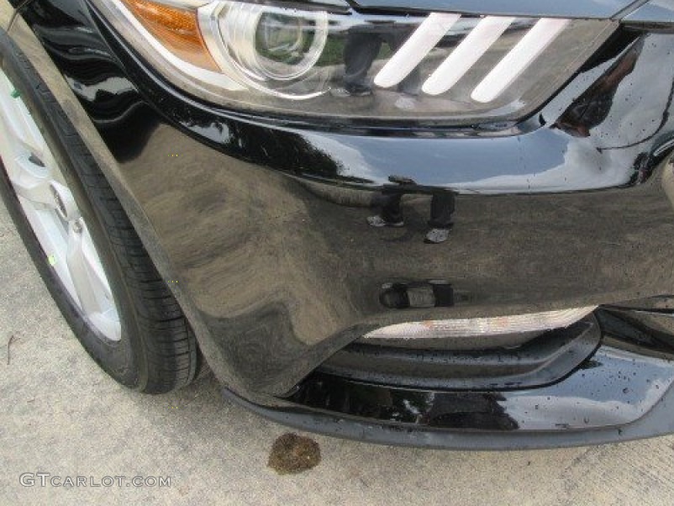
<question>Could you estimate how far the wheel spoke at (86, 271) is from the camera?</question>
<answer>1.8 meters or so.</answer>
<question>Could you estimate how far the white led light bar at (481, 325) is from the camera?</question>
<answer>The depth is 1.5 meters.</answer>
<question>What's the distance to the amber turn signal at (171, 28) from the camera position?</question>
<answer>That's 1.3 meters.</answer>
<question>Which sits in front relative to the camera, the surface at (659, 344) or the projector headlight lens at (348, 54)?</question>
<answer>The projector headlight lens at (348, 54) is closer.</answer>
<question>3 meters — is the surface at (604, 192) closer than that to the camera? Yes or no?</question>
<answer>Yes.</answer>
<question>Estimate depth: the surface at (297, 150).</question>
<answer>That's 1.3 meters.</answer>
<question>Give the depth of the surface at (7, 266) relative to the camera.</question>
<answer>The depth is 2.1 meters.</answer>
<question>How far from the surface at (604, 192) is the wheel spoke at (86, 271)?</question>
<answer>Straight line: 0.9 meters.</answer>
